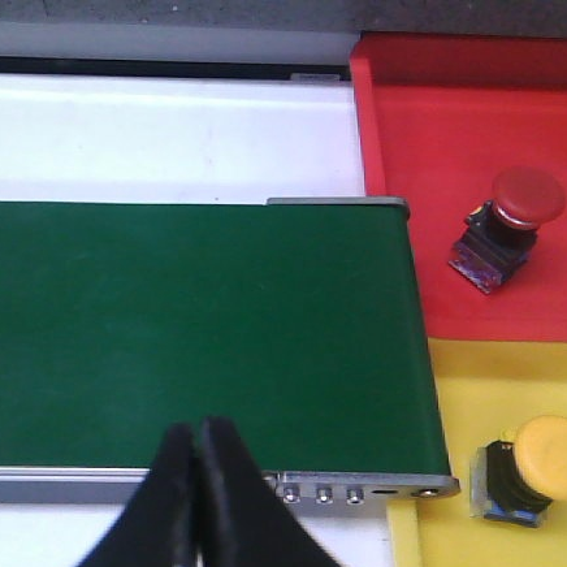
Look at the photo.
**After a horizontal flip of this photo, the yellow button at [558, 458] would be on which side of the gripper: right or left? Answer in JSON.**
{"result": "left"}

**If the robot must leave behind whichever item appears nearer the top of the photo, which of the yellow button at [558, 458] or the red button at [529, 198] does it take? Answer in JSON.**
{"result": "the yellow button"}

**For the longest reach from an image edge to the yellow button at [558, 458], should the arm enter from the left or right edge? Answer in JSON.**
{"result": "left"}

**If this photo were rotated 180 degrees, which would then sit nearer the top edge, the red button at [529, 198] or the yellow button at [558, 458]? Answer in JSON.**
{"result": "the yellow button"}

